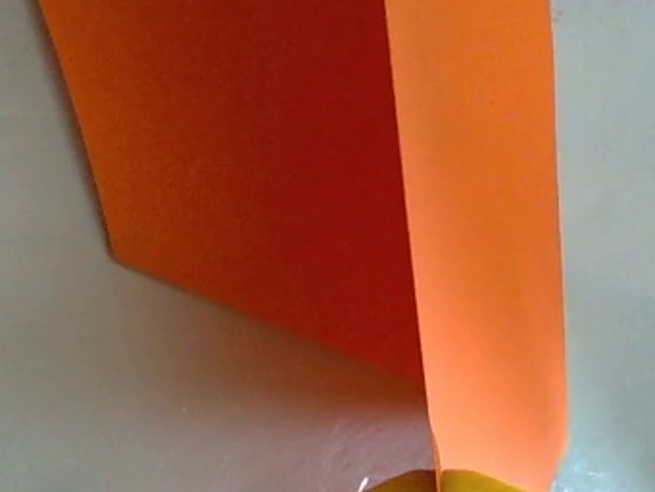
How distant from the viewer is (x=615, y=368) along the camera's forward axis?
208mm

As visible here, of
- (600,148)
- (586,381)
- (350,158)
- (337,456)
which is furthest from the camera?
(586,381)

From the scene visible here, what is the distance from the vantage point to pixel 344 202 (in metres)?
0.075

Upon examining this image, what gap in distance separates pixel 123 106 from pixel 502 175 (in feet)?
0.144

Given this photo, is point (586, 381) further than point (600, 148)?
Yes

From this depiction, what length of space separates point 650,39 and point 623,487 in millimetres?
138

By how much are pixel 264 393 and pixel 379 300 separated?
4.5 centimetres

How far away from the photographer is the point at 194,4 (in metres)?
0.073

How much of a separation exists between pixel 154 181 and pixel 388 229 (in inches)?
1.08

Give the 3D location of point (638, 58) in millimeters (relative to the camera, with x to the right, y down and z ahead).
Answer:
(78, -47, 181)

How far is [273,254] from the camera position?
0.268 ft

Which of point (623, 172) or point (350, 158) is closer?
point (350, 158)

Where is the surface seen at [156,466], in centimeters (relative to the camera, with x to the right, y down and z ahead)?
(-2.3, 3.0, 10.7)

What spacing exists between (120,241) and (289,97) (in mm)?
32

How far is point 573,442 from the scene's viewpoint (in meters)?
0.198

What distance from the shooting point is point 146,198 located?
87 millimetres

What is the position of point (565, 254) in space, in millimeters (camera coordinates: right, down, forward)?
(57, 2, 175)

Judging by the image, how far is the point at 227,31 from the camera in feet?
0.239

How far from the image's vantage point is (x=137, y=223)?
3.55 inches

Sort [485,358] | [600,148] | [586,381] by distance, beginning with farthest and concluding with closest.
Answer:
[586,381]
[600,148]
[485,358]

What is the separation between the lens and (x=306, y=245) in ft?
0.260

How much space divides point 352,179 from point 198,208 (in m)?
0.019

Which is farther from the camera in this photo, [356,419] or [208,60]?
[356,419]
